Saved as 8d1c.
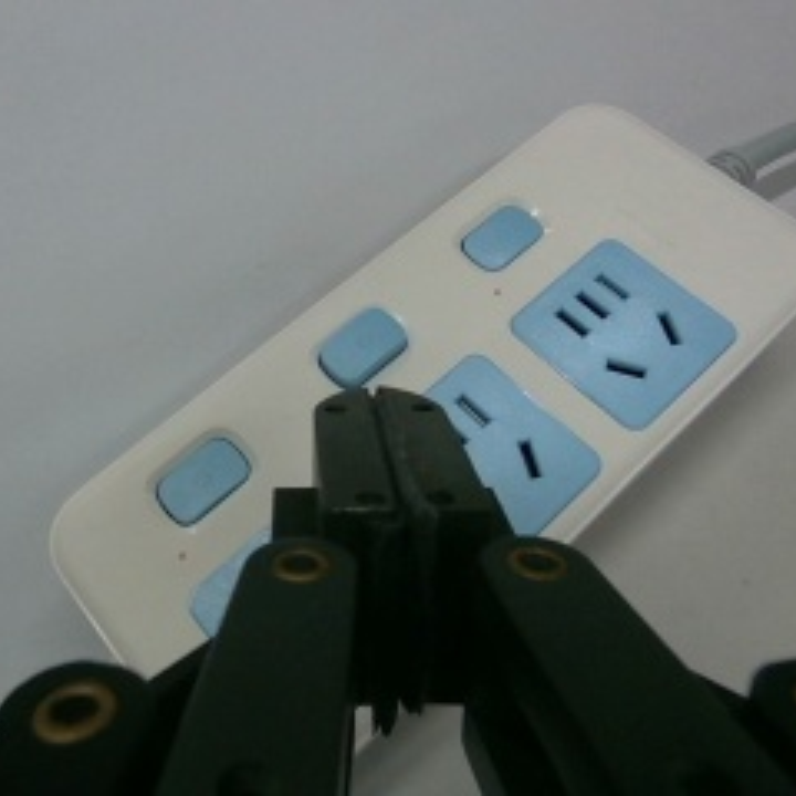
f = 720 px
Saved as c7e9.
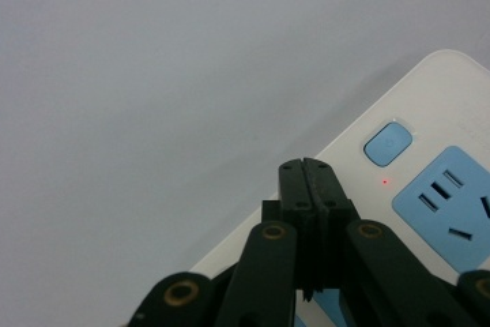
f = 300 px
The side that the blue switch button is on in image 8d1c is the left.
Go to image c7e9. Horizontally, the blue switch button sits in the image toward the right.
